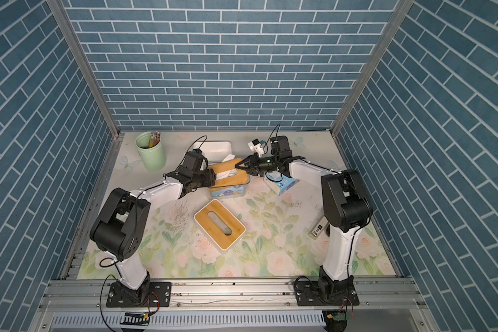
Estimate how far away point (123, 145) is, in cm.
117.7
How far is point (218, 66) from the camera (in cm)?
98.4
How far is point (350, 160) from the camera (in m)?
1.15
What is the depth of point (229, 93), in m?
1.08
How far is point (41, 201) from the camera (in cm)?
73.6
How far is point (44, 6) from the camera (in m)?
0.76
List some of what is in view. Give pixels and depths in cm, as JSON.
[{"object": "aluminium mounting rail", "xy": [59, 296], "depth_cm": 76.0}, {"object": "bundle of coloured pencils", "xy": [154, 137], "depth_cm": 95.8}]
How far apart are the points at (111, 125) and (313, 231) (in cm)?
107.5
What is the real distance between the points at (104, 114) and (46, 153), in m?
0.44
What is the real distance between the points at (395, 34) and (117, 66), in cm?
110.2
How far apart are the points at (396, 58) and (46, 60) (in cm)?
123.3
